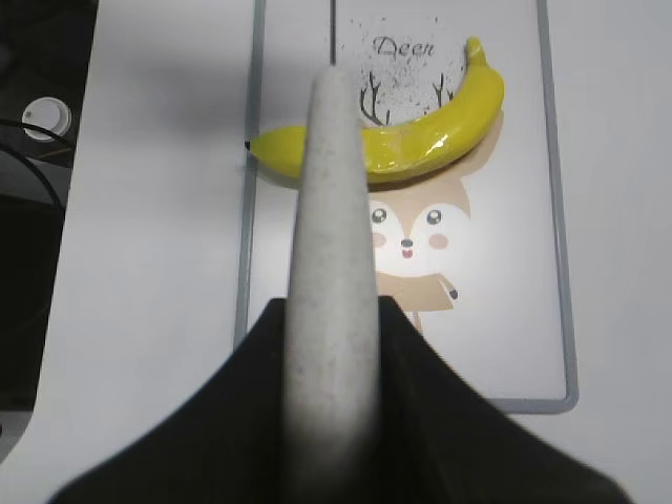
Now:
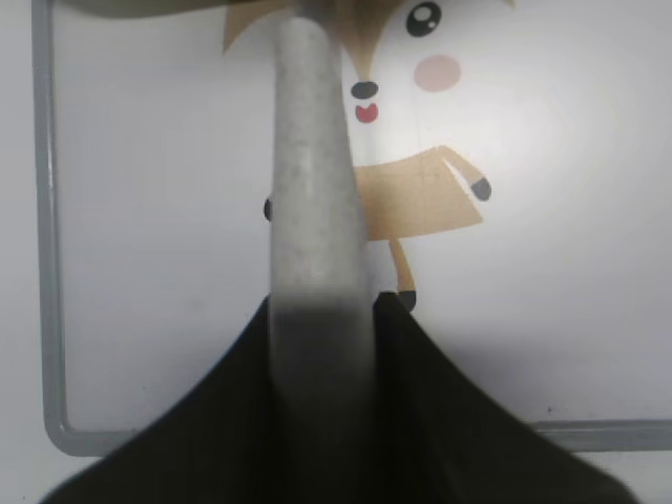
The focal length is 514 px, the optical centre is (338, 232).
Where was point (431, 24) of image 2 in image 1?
[437, 220]
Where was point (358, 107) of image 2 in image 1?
[403, 250]
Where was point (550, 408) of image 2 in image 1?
[476, 392]
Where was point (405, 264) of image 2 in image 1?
[419, 322]
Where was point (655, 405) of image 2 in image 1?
[517, 393]
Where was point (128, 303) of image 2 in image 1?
hidden
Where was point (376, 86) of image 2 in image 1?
[412, 242]
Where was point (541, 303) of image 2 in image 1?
[474, 346]
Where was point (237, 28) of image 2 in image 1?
hidden
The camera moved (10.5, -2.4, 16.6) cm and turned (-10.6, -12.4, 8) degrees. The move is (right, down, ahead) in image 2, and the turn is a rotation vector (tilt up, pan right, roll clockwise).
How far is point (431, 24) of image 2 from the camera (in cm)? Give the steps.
Same point in image 1: (437, 220)
Lens distortion: small
With the camera's turn undone = (437, 220) rotated by (10.6, 12.4, -8) degrees = (554, 96)
Shift in x = 554 - 431 = 123 px
Pixels from centre = 554 - 338 = 216 px
Depth = (focal length * move right - pixels from centre * move ahead) / shift = (514 * 10.5 - 216 * 16.6) / 123 = (5397 - 3585.6) / 123 = 1811.4 / 123 = 14.7 cm
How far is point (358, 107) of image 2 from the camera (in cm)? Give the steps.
Same point in image 1: (403, 250)
Lens distortion: small
With the camera's turn undone = (403, 250) rotated by (10.6, 12.4, -8) degrees = (518, 135)
Shift in x = 518 - 358 = 160 px
Pixels from centre = 518 - 338 = 180 px
Depth = (focal length * move right - pixels from centre * move ahead) / shift = (514 * 10.5 - 180 * 16.6) / 160 = (5397 - 2988) / 160 = 2409 / 160 = 15.1 cm
